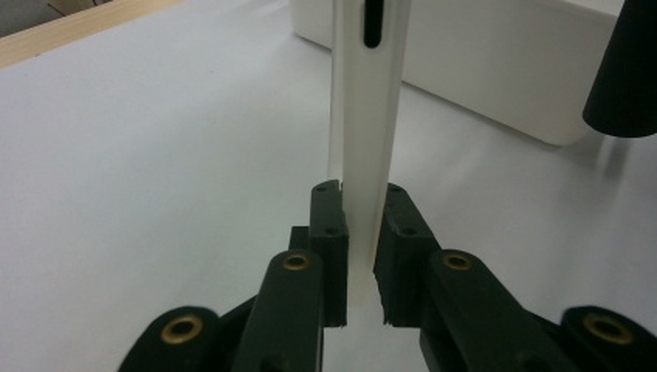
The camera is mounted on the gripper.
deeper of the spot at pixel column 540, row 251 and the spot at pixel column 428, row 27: spot at pixel column 428, row 27
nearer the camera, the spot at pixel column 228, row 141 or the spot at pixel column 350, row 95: spot at pixel column 350, row 95
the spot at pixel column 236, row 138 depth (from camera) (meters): 0.24
